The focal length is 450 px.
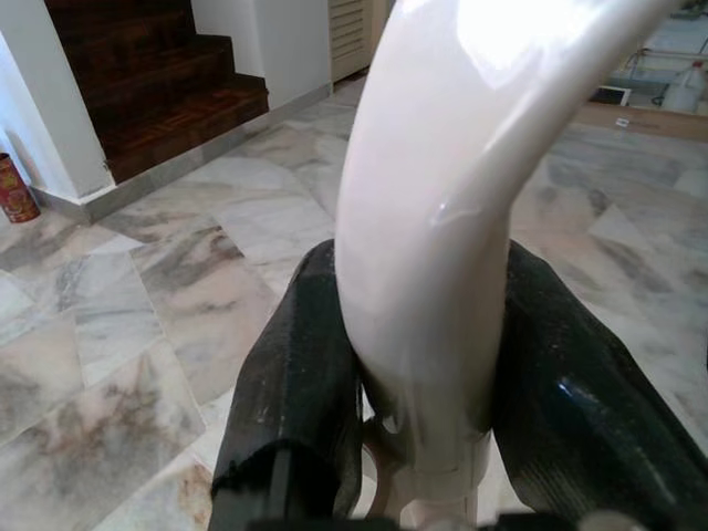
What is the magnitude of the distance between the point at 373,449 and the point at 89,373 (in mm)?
1198

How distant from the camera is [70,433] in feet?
3.107

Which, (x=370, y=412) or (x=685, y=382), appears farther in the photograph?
(x=685, y=382)

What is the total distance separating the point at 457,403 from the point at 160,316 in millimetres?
1266

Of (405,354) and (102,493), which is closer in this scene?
(405,354)

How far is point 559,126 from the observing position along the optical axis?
0.061m

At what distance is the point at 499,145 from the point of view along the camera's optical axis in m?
0.061

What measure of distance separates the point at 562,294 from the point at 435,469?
3.6cm

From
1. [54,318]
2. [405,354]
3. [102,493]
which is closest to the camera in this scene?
[405,354]

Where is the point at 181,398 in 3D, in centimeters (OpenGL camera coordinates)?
(-38.4, -30.7, -100.3)

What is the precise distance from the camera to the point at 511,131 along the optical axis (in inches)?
2.36

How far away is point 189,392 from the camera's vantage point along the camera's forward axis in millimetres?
1017

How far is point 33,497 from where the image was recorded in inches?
33.52

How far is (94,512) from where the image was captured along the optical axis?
2.717 ft

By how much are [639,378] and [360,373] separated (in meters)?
0.038

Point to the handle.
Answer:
[443, 221]

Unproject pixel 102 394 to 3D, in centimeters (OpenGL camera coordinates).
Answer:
(-57.2, -30.2, -101.9)

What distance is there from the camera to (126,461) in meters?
0.898
